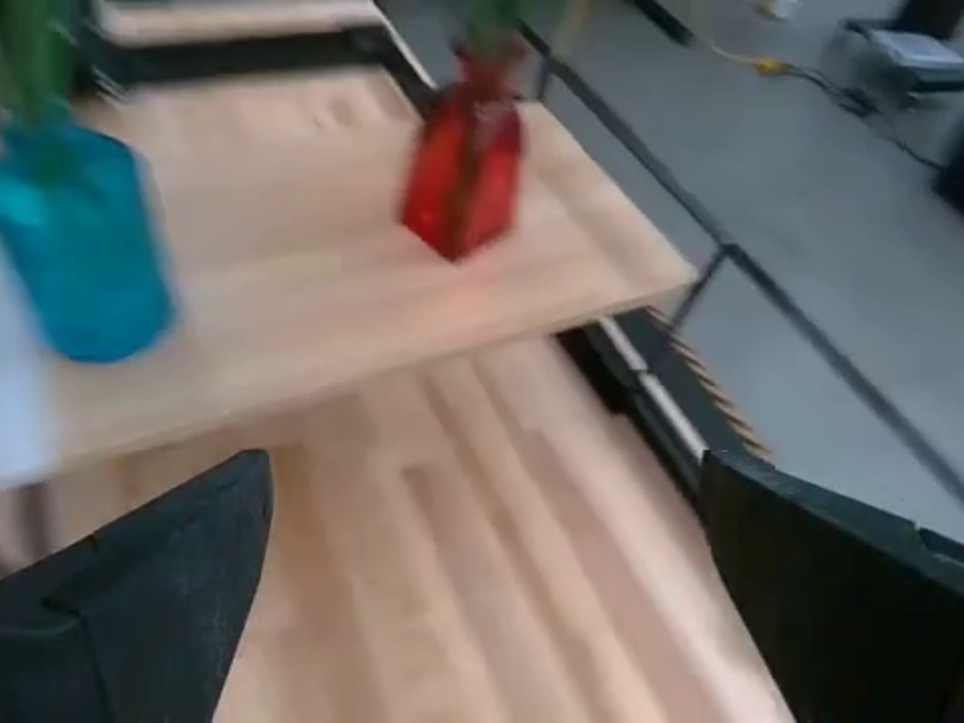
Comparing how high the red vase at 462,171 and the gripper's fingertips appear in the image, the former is higher.
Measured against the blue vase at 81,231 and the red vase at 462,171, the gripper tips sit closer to the blue vase.
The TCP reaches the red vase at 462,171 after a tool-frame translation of 0.3 cm right, 3.0 cm up and 25.1 cm forward.
